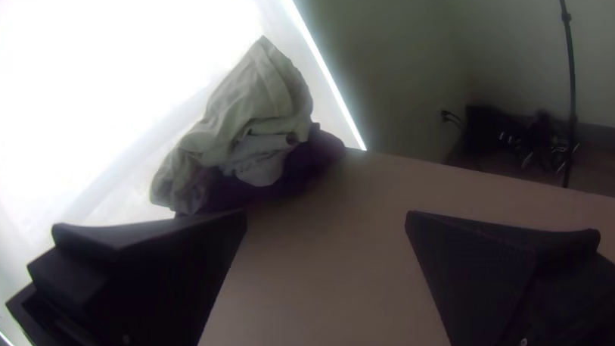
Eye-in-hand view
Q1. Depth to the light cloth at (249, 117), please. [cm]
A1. 29.6 cm, roughly.

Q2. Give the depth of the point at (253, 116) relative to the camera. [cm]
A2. That's 29.5 cm.

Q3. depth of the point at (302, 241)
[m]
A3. It's roughly 0.276 m from the lens.

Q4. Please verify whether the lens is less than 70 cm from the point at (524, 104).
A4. no

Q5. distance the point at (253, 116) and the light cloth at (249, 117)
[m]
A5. Around 0.006 m.

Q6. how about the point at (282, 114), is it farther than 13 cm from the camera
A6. yes

